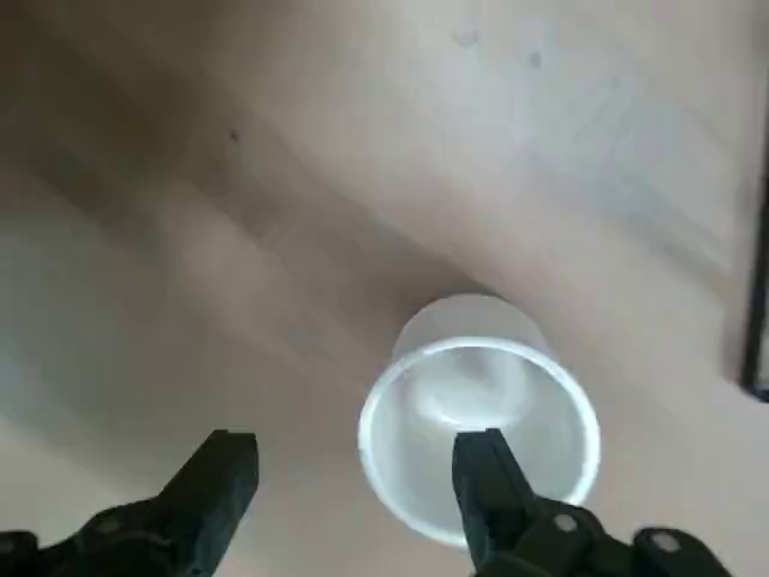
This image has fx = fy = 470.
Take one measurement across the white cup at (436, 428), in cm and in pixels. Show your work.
Real size ≈ 9.1 cm
Endpoints: (360, 457), (573, 378)
Apparent size = √((573 − 360)² + (457 − 378)²) = 227 px
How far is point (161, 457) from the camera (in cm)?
31.3
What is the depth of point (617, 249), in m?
0.24
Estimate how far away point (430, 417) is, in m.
0.26
